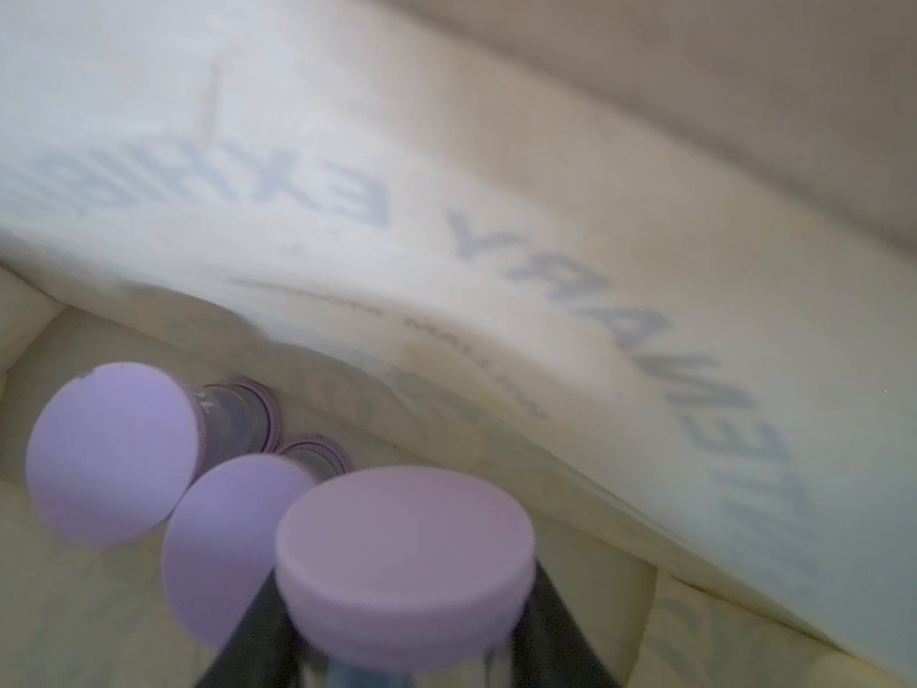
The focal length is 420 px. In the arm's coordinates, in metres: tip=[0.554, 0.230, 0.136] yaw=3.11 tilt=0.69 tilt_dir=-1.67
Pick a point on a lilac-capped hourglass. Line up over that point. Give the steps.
Lilac-capped hourglass: pixel (403, 535)
Going straight down, the gripper lands at: (408, 549)
Offset right in the picture ≈ -0.002 m
Offset up in the picture ≈ 0.010 m
Picture right, in the arm's axes = (cos(yaw), sin(yaw)) = (cos(3.11), sin(3.11)) = (-1.000, 0.032)
Picture up, in the arm's axes = (-sin(yaw), cos(yaw)) = (-0.032, -1.000)
Move = offset right · picture right + offset up · picture up = -0.002 · (-1.000, 0.032) + 0.010 · (-0.032, -1.000) = (0.002, -0.010) m
Target = tip + move = (0.554, 0.230) + (0.002, -0.010) = (0.556, 0.220) m
Distance to move = √(0.002² + (-0.010)²) = 0.010 m
Lined up before the move (within 0.02 m)? 0.010 < 0.02, so yes
